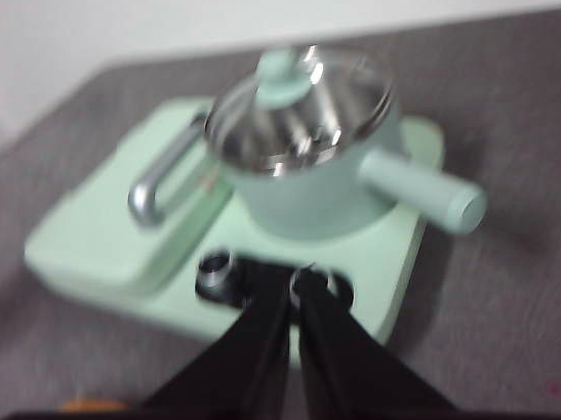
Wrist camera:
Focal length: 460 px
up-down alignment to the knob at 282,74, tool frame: 0.7 inches up.
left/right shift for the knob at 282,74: 0.3 inches left.
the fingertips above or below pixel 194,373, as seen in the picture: Above.
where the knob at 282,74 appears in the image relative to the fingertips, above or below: Above.
